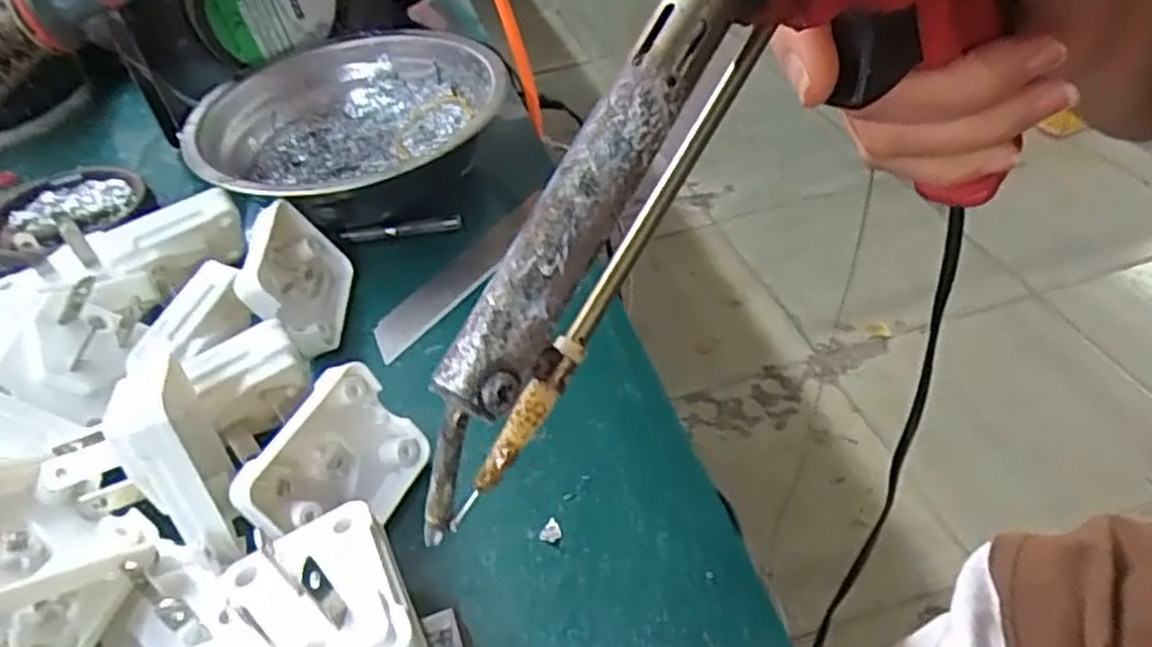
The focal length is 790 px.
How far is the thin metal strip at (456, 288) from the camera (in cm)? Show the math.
Edges: (375, 337), (539, 194)
True span ≈ 8.2 cm
Apparent span = √((539 - 375)² + (337 - 194)²) = 218 px
Distance from the camera = focal length · true span / apparent span = 790 · 8.2 / 218 = 29.7 cm
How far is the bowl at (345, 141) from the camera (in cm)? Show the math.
Edges: (184, 162), (509, 80)
True span ≈ 14.4 cm
Apparent span = √((509 - 184)² + (162 - 80)²) = 335 px
Distance from the camera = focal length · true span / apparent span = 790 · 14.4 / 335 = 34.0 cm
